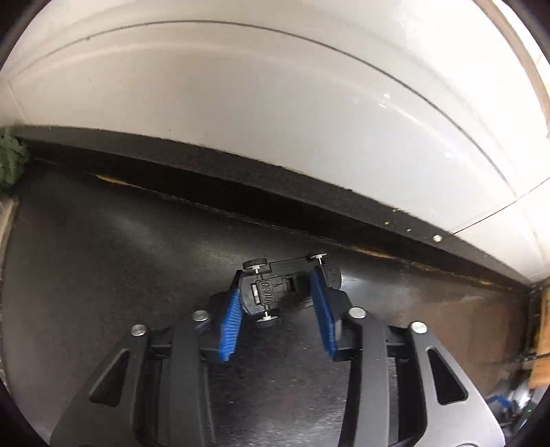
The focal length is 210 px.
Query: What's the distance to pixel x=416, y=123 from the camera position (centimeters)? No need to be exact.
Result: It's 10 cm away.
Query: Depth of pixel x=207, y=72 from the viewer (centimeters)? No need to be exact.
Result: Pixel x=207, y=72 sits about 9 cm away.
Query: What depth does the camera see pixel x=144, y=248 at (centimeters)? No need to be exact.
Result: 10 cm or so.
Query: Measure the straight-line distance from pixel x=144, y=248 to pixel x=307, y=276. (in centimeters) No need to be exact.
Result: roughly 9 cm
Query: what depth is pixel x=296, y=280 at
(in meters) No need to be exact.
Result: Approximately 0.11 m.
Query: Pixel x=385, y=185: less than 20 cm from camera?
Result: Yes.
